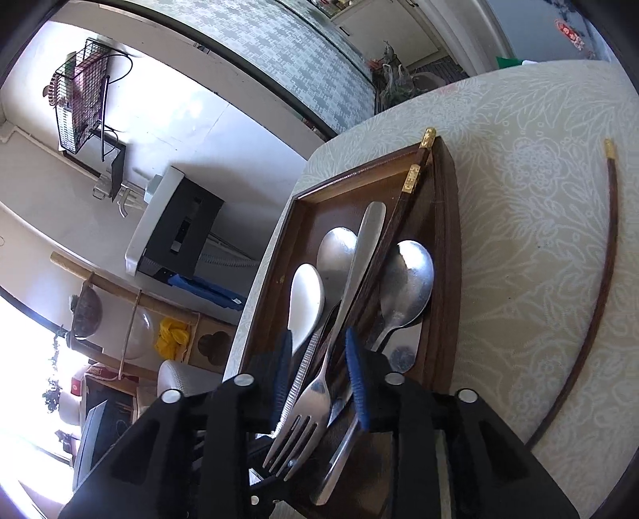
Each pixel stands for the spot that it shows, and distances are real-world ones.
distance from the point at (x=139, y=276) to the point at (x=211, y=327) is roughly 42.4 cm
The point at (x=117, y=352) has a depth from the camera of 91.8 cm.
Seen from the camera, of the point at (x=211, y=327) and the point at (x=459, y=221) the further one is the point at (x=211, y=327).
Judging by eye, the point at (x=486, y=388) is 9.5 cm from the camera.
The point at (x=376, y=223) is at a depth of 18.0 cm.
